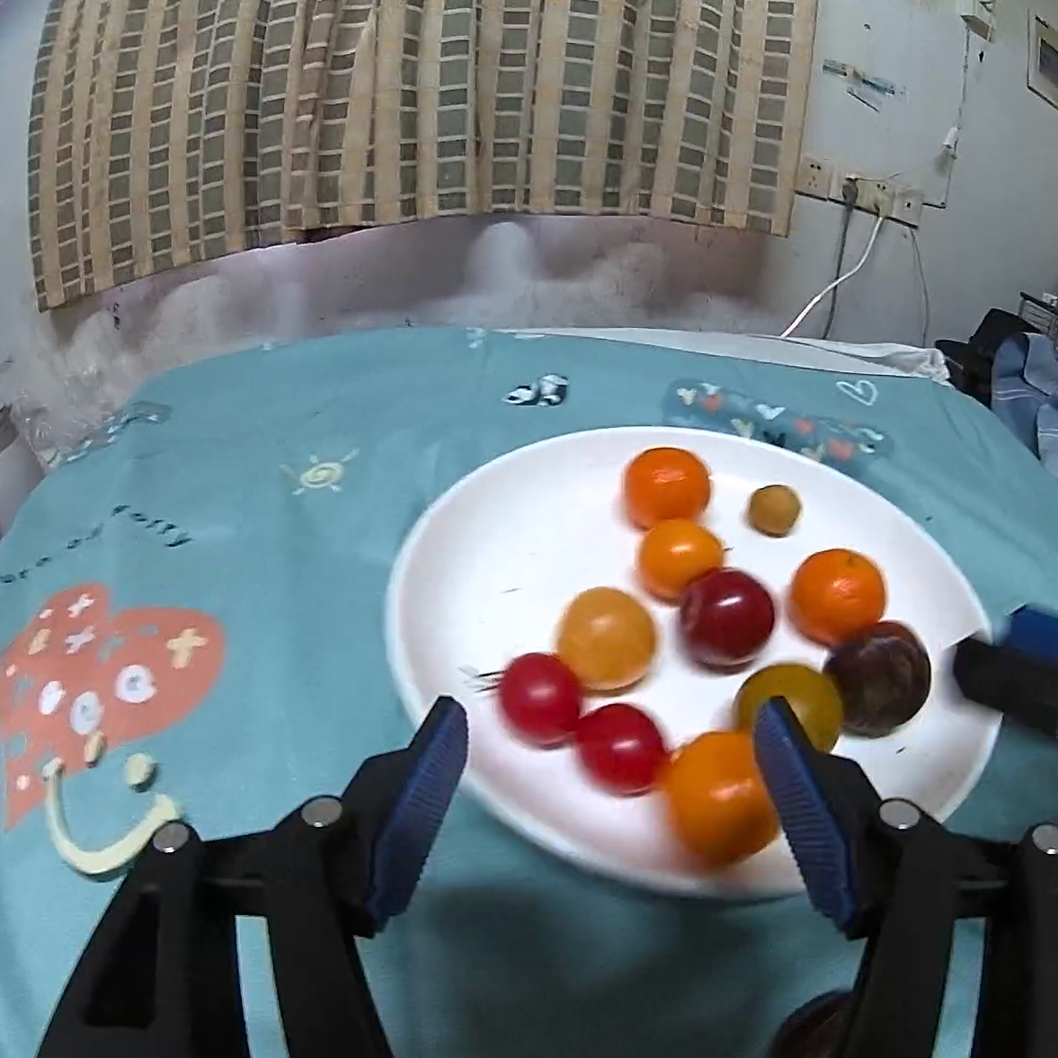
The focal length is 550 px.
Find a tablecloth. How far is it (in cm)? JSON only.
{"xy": [268, 549], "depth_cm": 24.0}
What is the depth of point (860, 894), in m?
0.061
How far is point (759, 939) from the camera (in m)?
0.139
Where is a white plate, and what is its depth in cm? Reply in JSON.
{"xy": [466, 567], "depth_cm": 23.8}
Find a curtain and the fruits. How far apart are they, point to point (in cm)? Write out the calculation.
Curtain: at (421, 118), depth ≈ 57.9 cm
Fruits: at (726, 617), depth ≈ 20.0 cm
Difference across the image ≈ 74.2 cm
Depth difference = 57.9 - 20.0 = 37.9 cm
Distance = √(difference across the image² + depth difference²) = √(74.2² + 37.9²) = 83.3 cm
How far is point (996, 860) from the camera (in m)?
0.062
